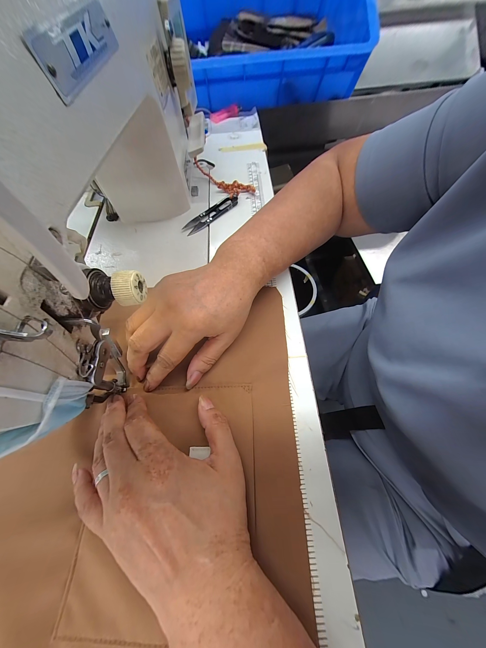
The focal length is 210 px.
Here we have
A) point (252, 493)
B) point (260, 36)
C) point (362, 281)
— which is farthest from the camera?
point (362, 281)

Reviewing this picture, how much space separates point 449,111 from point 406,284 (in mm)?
145

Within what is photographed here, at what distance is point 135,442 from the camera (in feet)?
0.511

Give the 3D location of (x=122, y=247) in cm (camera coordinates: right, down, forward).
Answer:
(-17.5, -11.1, 30.3)

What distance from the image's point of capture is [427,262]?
201 mm

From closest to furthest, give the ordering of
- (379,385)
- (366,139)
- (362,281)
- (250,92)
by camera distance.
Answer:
(379,385) → (366,139) → (250,92) → (362,281)

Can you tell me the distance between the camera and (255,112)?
46.9cm

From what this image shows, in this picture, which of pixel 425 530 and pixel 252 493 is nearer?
pixel 252 493

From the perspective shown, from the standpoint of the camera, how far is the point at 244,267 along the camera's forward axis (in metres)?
0.209

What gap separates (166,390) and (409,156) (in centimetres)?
33.4

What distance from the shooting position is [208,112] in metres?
0.472

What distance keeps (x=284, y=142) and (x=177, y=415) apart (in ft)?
2.742

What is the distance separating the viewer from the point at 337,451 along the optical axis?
1.154 ft

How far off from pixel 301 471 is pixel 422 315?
0.609ft

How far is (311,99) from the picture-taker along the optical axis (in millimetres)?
474

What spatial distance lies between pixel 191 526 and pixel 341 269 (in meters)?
0.942

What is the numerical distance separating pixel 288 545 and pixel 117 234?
40.9 centimetres

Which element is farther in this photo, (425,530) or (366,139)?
(425,530)

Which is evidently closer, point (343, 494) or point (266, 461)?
point (266, 461)

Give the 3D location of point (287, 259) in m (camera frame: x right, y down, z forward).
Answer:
(0.051, -0.074, 0.238)

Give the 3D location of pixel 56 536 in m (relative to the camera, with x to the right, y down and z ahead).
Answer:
(-0.144, 0.163, 0.160)

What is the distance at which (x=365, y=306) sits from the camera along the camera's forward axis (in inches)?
17.34

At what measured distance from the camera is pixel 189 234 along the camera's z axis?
0.313 m
